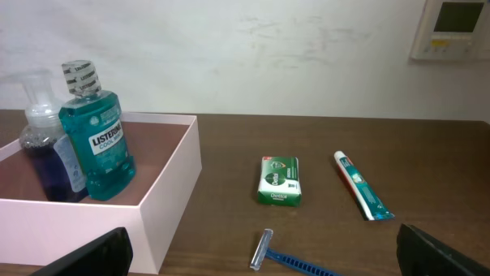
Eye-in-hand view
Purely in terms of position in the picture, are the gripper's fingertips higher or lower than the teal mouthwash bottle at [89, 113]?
lower

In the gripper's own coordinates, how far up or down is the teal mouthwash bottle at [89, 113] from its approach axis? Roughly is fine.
2 centimetres down

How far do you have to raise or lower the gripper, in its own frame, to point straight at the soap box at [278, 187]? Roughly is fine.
12 centimetres down

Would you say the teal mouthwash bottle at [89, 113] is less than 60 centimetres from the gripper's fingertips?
yep

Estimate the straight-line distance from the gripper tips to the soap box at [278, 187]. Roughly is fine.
25 centimetres

